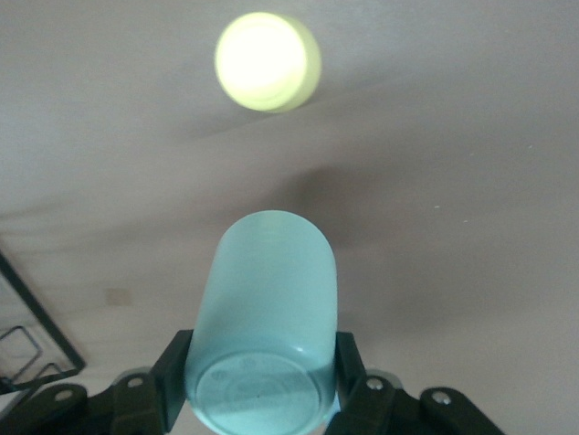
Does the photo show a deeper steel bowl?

No

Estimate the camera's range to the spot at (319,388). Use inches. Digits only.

5

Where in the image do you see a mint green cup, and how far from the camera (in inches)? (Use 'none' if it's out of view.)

(263,319), 5 inches

